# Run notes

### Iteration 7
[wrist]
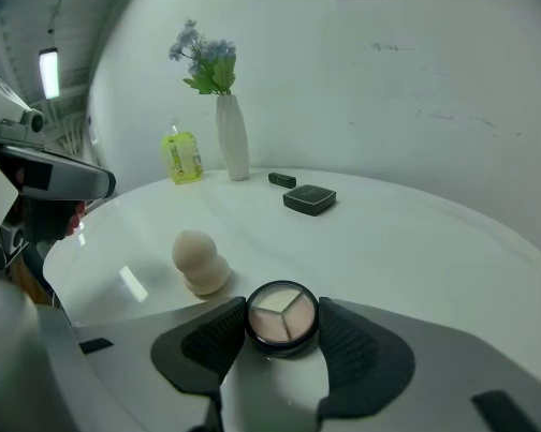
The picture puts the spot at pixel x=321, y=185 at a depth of 330mm.
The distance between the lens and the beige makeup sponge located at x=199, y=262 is 113mm.
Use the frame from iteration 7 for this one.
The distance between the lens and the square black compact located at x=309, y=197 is 236mm.
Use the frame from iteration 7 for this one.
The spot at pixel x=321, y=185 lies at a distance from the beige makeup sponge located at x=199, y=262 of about 287mm.

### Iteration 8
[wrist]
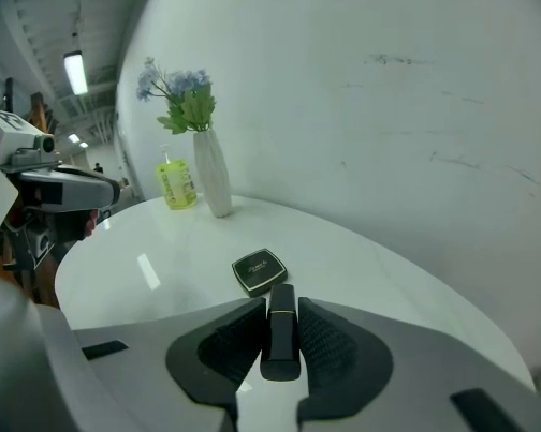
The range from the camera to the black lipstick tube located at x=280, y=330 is 95mm.

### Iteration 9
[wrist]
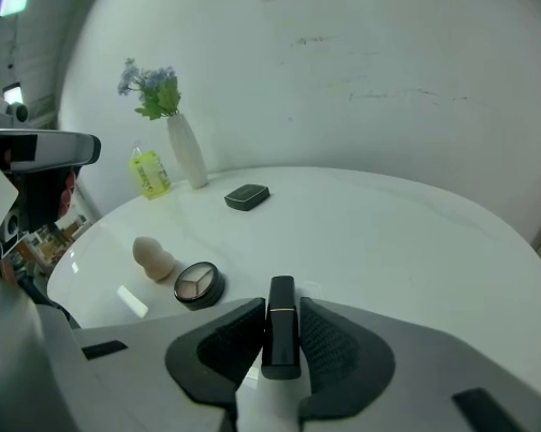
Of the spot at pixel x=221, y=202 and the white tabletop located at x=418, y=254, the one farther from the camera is the spot at pixel x=221, y=202.
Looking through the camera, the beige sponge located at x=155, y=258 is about 167mm away.
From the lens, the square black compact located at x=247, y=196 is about 283mm away.
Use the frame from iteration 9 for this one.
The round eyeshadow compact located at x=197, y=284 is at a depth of 142mm.
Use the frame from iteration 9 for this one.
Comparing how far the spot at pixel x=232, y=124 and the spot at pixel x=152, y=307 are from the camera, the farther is the spot at pixel x=232, y=124.
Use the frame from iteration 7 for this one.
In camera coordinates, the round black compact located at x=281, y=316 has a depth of 93mm.
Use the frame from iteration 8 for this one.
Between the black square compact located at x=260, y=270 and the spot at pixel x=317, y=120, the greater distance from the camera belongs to the spot at pixel x=317, y=120.
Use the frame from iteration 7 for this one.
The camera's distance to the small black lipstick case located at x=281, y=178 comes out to 343mm.
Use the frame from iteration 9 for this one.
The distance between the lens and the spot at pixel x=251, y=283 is 154mm.
